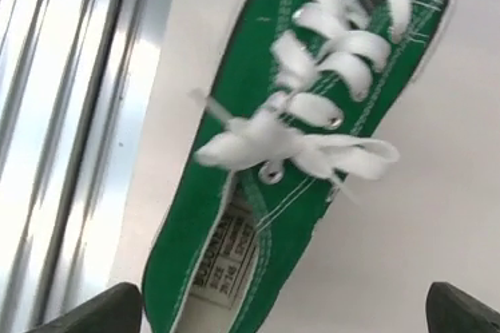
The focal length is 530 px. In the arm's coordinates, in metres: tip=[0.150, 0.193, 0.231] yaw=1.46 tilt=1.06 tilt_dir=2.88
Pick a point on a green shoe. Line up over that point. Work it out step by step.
Green shoe: pixel (314, 68)
Going straight down, the gripper lands at: (238, 307)
Offset right in the image ≈ 0.024 m
Offset up in the image ≈ 0.095 m
Image right, in the arm's axes = (cos(yaw), sin(yaw)) = (cos(1.46), sin(1.46)) = (0.111, 0.994)
Image up, in the arm's axes = (-sin(yaw), cos(yaw)) = (-0.994, 0.111)
Move = offset right × image right + offset up × image up = 0.024 × (0.111, 0.994) + 0.095 × (-0.994, 0.111) = (-0.092, 0.034) m
Target = tip + move = (0.150, 0.193) + (-0.092, 0.034) = (0.058, 0.227) m
Length of the move = √((-0.092)² + 0.034²) = 0.098 m
Lined up already (within 0.02 m)? 0.098 ≥ 0.02, so no
